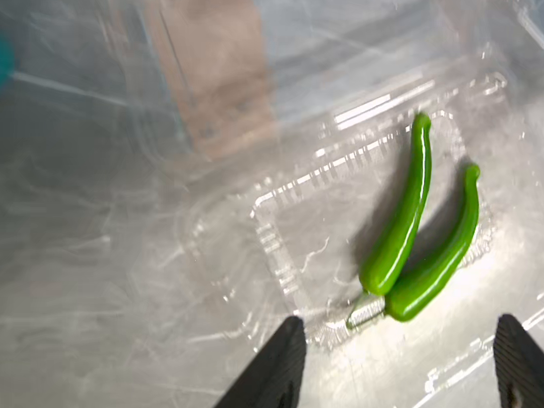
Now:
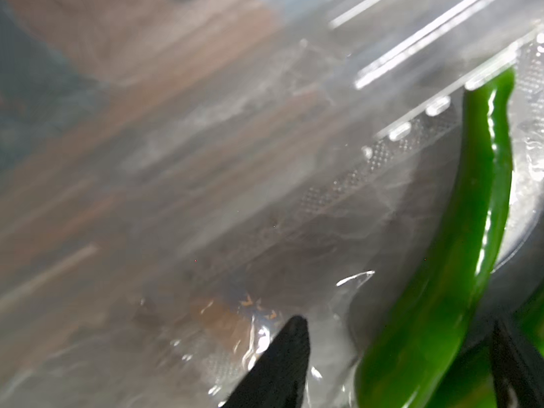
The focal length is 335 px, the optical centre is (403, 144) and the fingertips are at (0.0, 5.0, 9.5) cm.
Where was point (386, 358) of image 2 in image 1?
[376, 252]
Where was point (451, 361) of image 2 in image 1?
[410, 261]
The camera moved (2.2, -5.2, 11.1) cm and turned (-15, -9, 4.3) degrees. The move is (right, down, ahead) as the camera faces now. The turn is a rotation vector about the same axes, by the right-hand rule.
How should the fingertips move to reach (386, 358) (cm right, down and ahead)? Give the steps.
Match in image 1: (376, 252)
Lens distortion: small
Without the rotation = (376, 252) rotated by (15, 9, -4.3) degrees = (434, 160)
Shift in y = 160 - 358 = -198 px
Pixels from centre = 160 - 144 = 16 px
Depth = (focal length * move down - pixels from centre * move ahead) / shift = (335 * (-5.2) - 16 * 11.1) / (-198) = (-1742 - 177.6) / (-198) = -1919.6 / (-198) = 9.7 cm
Right of the camera ≈ -0.5 cm
Down from the camera ≈ 5.8 cm
Offset = (right, down, depth) - fingertips = (-0.5, 5.8, 9.7) - (0.0, 5.0, 9.5) = (-0.5, 0.8, 0.2) cm
Would the fingertips close on that exact spot? yes
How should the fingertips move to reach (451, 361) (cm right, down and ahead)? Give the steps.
Match in image 1: (410, 261)
Lens distortion: small
Without the rotation = (410, 261) rotated by (15, 9, -4.3) degrees = (467, 167)
Shift in y = 167 - 361 = -194 px
Pixels from centre = 167 - 144 = 23 px
Depth = (focal length * move down - pixels from centre * move ahead) / shift = (335 * (-5.2) - 23 * 11.1) / (-194) = (-1742 - 255.3) / (-194) = -1997.3 / (-194) = 10.3 cm
Right of the camera ≈ 1.5 cm
Down from the camera ≈ 6.3 cm
Offset = (right, down, depth) - fingertips = (1.5, 6.3, 10.3) - (0.0, 5.0, 9.5) = (1.5, 1.3, 0.8) cm
Would the fingertips close on that exact spot? maybe
